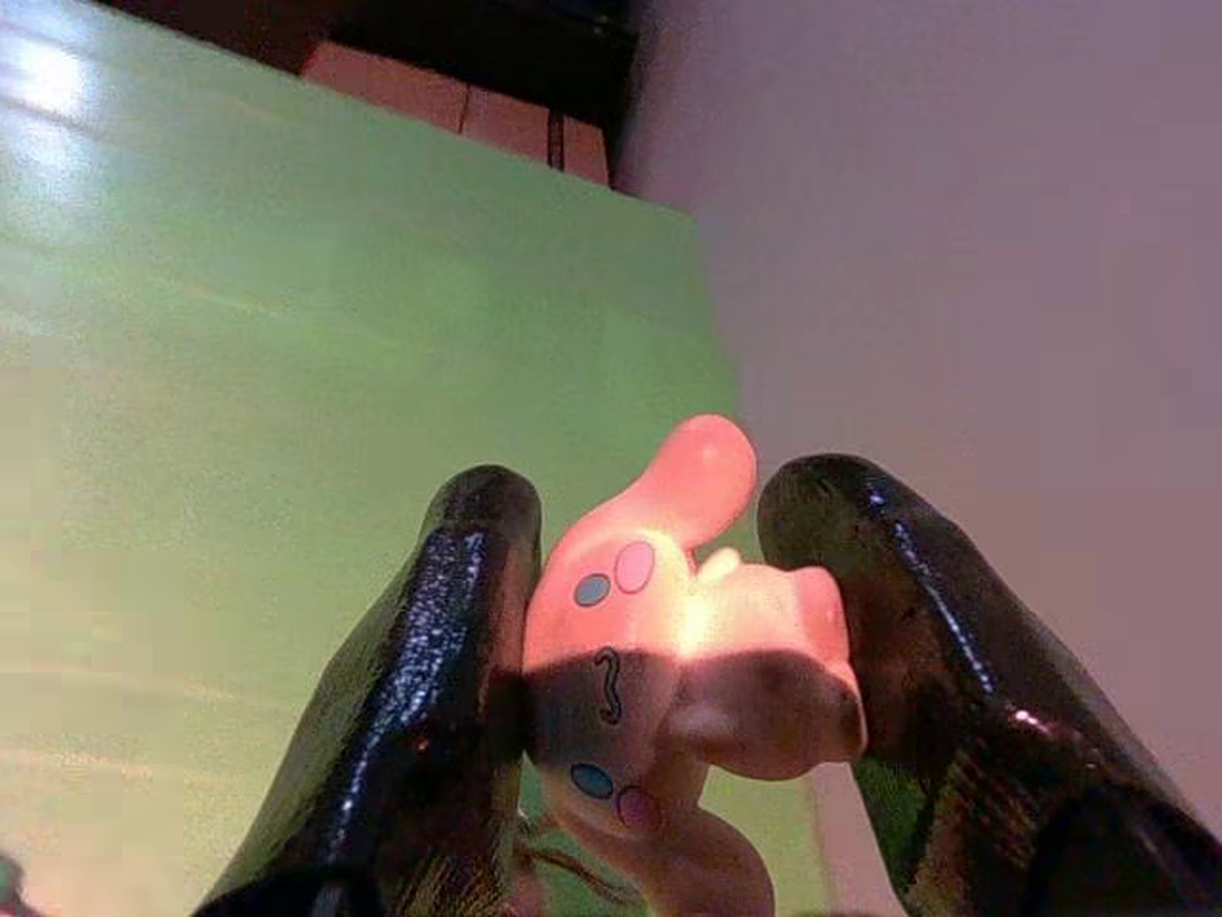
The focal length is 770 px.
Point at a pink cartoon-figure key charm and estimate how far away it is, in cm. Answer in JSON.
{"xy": [669, 667], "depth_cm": 7.4}
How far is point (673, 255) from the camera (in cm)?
53.7
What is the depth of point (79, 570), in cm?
24.2
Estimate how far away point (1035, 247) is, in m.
0.233
